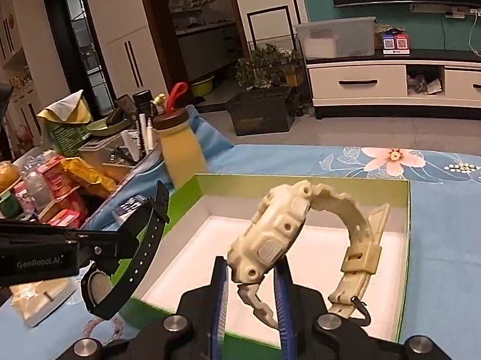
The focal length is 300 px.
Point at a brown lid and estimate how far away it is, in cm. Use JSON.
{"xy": [177, 116], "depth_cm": 46.6}
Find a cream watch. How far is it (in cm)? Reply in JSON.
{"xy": [280, 215], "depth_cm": 11.6}
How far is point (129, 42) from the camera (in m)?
2.515
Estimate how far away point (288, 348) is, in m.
0.073
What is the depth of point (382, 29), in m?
1.568
